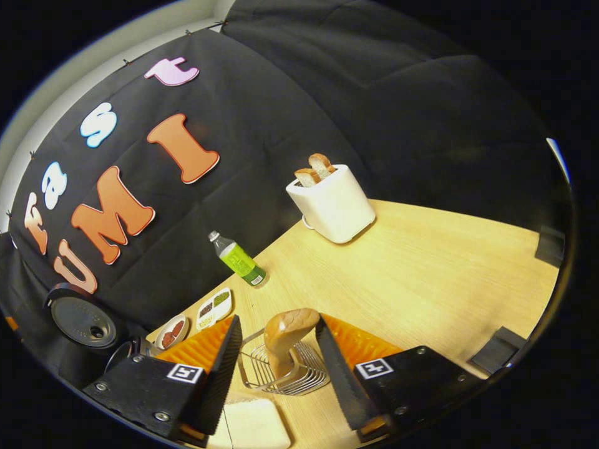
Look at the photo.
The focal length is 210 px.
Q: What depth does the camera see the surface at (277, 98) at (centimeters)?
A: about 62 cm
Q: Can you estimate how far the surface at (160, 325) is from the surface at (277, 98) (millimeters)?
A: about 1238 mm
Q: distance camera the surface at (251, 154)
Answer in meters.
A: about 0.65 m
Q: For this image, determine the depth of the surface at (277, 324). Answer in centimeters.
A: about 11 cm
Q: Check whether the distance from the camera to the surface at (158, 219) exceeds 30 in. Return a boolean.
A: false
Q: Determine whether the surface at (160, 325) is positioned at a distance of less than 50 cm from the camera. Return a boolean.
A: false
